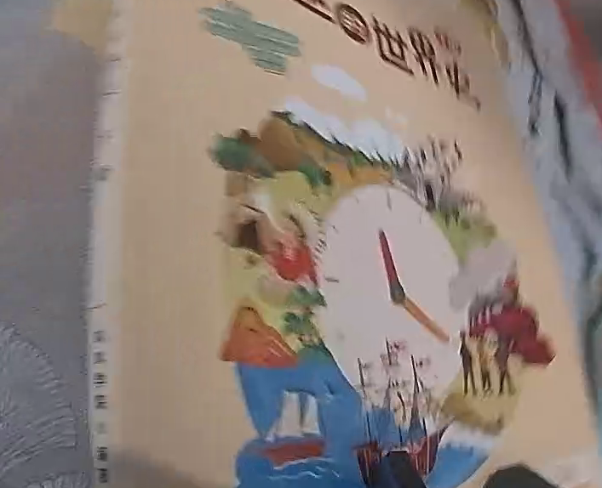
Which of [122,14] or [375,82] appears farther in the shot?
[375,82]

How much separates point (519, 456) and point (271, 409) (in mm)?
94

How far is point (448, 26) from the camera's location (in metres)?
0.218

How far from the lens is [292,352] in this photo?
110 millimetres

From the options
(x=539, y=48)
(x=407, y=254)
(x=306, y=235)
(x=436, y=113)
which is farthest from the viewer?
(x=539, y=48)

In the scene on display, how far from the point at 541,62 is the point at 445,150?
0.193m

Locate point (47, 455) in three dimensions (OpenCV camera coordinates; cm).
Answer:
(-5.6, 4.5, 9.8)

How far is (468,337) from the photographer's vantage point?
15.0cm

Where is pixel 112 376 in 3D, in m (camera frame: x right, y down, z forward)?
(-0.033, 0.022, 0.085)

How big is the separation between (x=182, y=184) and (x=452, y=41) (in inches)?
6.45

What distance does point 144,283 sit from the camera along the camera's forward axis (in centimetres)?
9.3

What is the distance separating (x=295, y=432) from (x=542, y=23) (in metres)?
0.355

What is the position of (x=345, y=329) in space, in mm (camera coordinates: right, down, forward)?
(10, 20, 121)

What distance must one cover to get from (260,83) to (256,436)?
81mm

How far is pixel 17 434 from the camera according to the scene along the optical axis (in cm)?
9.5

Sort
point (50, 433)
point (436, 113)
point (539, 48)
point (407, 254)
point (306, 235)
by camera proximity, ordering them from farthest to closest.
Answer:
point (539, 48) > point (436, 113) > point (407, 254) > point (306, 235) > point (50, 433)

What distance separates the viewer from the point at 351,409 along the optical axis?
116 mm

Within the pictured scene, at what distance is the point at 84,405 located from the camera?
0.350 feet

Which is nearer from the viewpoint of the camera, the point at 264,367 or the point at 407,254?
the point at 264,367

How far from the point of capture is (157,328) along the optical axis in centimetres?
9.2

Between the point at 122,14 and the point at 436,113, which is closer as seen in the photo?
the point at 122,14

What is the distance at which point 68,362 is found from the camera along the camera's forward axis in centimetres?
10.6

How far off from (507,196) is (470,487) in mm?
113
